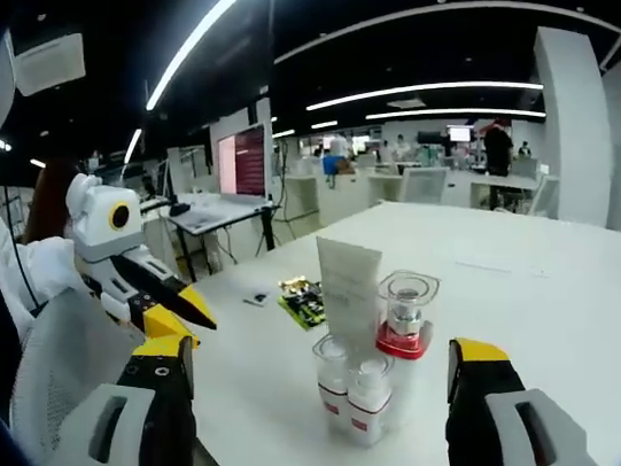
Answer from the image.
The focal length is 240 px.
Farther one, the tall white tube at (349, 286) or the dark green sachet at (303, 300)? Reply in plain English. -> Between the tall white tube at (349, 286) and the dark green sachet at (303, 300), the more distant from the lens is the dark green sachet.
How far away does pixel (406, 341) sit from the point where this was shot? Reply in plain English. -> Seen from the camera, pixel (406, 341) lies at a depth of 143 mm.
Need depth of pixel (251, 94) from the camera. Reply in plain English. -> Looking through the camera, pixel (251, 94) is about 528 mm away.
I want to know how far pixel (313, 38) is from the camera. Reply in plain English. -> Pixel (313, 38) has a depth from the camera of 2508 mm.
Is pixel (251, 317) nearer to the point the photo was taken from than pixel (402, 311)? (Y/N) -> N
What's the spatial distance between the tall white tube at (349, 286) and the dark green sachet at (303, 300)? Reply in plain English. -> The dark green sachet at (303, 300) lies at a distance from the tall white tube at (349, 286) of about 282 mm.
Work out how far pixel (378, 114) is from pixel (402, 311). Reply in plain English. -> Pixel (402, 311) lies at a distance from pixel (378, 114) of about 5581 mm.
